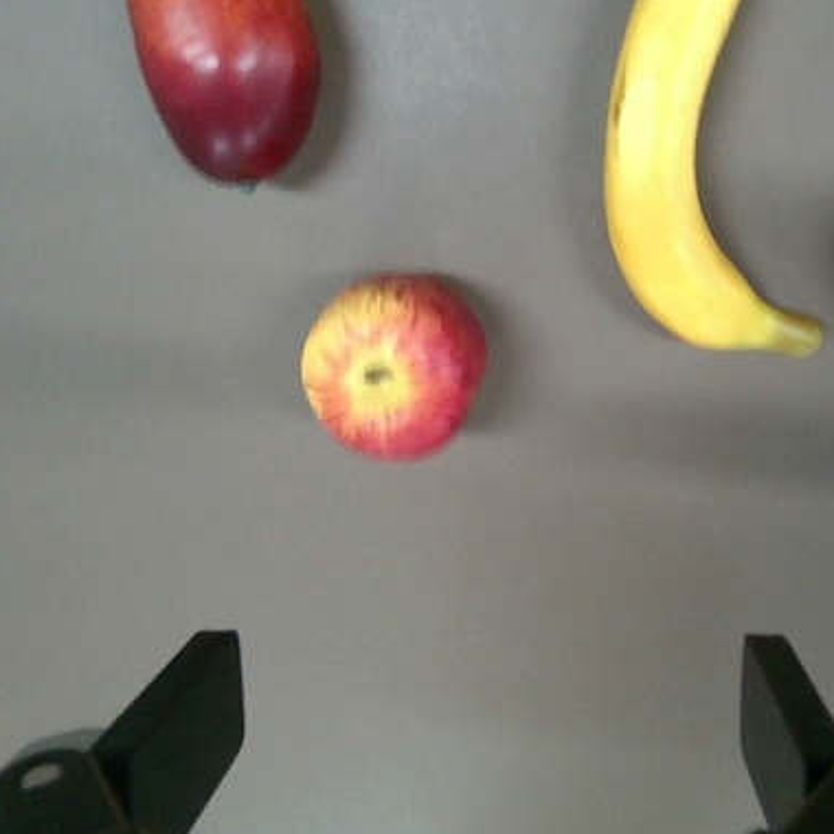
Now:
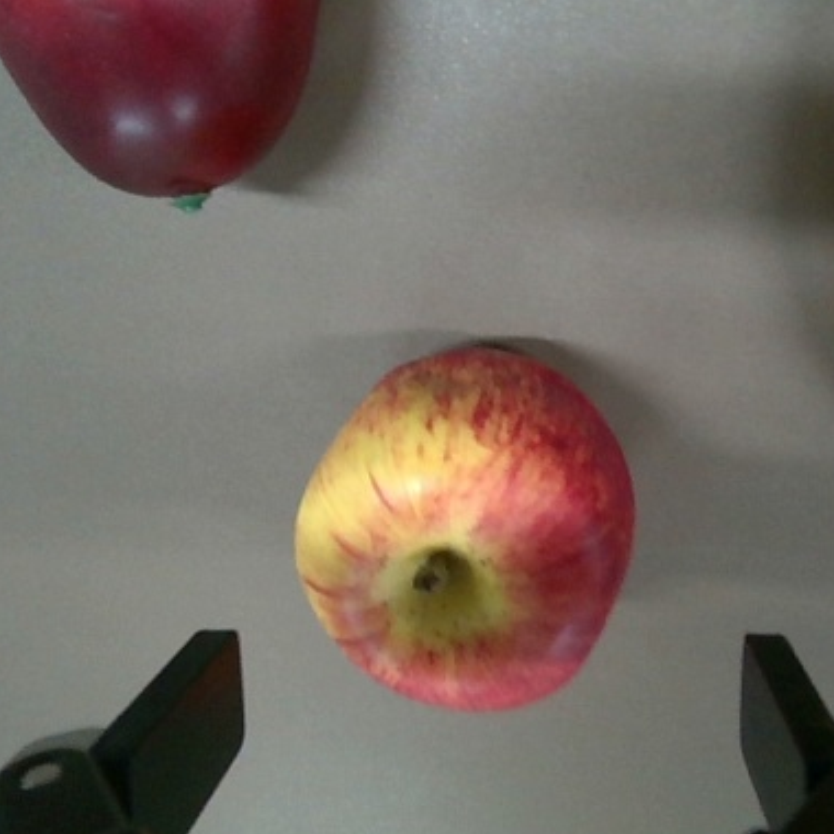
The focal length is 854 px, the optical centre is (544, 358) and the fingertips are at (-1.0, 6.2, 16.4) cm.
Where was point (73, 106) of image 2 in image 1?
[193, 138]
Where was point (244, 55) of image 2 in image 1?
[281, 115]
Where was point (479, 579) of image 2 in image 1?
[397, 377]
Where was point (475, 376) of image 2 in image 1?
[398, 279]
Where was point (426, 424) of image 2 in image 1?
[371, 298]
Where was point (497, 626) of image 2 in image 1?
[406, 402]
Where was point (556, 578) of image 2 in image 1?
[436, 376]
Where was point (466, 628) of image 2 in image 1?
[391, 403]
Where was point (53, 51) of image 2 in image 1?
[187, 111]
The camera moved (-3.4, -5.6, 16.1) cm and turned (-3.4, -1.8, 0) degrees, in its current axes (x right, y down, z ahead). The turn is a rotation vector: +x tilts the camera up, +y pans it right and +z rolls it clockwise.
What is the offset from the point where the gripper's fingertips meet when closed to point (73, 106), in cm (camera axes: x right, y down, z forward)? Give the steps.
Same point in image 1: (193, 138)
Lens distortion: small
Corrected for the turn = (193, 138) rotated by (3.4, 1.8, 0) degrees = (218, 86)
Disparity in x = 218 − 73 = 145 px
Pixels from centre = 218 − 544 = -326 px
Depth = (focal length × move right − pixels from centre × move ahead) / disparity = (854 × (-3.4) − (-326) × 16.1) / 145 = (-2903.6 − (-5248.6)) / 145 = 2345 / 145 = 16.2 cm
Right of the camera = (x − centre x) × depth / focal length = (73 − 544) × 16.2 / 854 = -8.9 cm
Down from the camera = (y − centre y) × depth / focal length = (106 − 358) × 16.2 / 854 = -4.8 cm
From the fingertips = (right, down, depth) − fingertips = (-8.9, -4.8, 16.2) − (-1.0, 6.2, 16.4) = (-7.9, -11.0, -0.2) cm
Between the fingers? no
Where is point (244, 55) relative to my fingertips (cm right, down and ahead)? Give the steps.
Same point in image 1: (281, 115)
Lens distortion: small
Corrected for the turn = (281, 115) rotated by (3.4, 1.8, 0) degrees = (305, 62)
Disparity in x = 305 − 244 = 61 px
Pixels from centre = 305 − 544 = -239 px
Depth = (focal length × move right − pixels from centre × move ahead) / disparity = (854 × (-3.4) − (-239) × 16.1) / 61 = (-2903.6 − (-3847.9)) / 61 = 944.3 / 61 = 15.5 cm
Right of the camera = (x − centre x) × depth / focal length = (244 − 544) × 15.5 / 854 = -5.4 cm
Down from the camera = (y − centre y) × depth / focal length = (55 − 358) × 15.5 / 854 = -5.5 cm
From the fingertips = (right, down, depth) − fingertips = (-5.4, -5.5, 15.5) − (-1.0, 6.2, 16.4) = (-4.4, -11.7, -0.9) cm
Between the fingers? no
